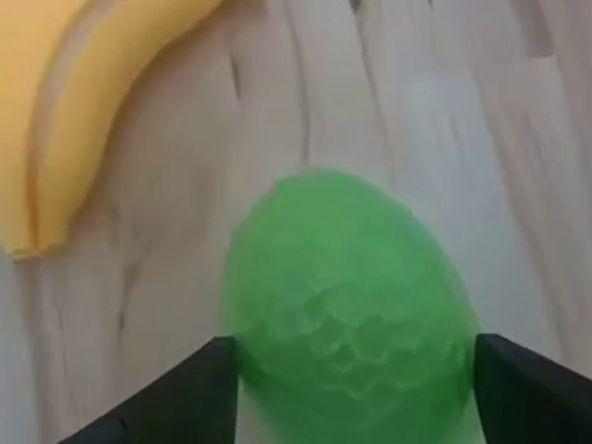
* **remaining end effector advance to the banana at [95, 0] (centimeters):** 4
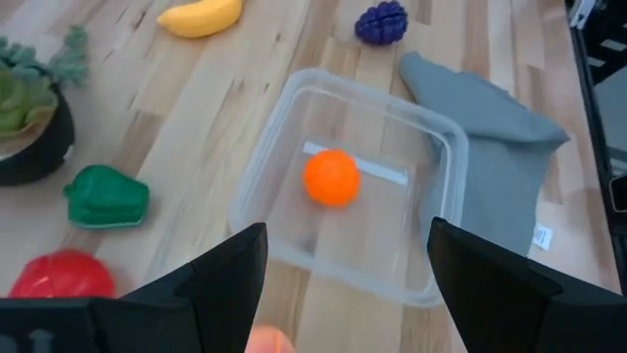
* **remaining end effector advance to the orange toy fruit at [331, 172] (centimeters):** 17
